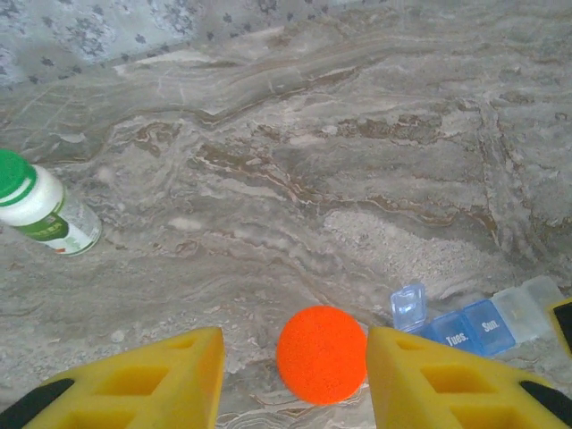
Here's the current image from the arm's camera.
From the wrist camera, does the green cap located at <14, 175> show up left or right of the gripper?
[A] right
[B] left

B

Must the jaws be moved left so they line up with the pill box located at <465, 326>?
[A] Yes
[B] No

B

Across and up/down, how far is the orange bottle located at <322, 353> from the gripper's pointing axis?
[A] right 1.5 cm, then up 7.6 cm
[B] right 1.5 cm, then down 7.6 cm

B

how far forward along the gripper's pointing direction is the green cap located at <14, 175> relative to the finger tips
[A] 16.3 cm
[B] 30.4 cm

A

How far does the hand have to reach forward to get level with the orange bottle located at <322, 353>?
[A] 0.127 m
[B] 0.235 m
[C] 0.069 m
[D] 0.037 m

C

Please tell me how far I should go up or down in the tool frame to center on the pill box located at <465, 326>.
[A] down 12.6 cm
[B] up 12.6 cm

A

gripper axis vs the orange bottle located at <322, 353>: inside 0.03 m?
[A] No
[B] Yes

A

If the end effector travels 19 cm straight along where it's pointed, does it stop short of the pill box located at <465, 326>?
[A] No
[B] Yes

A

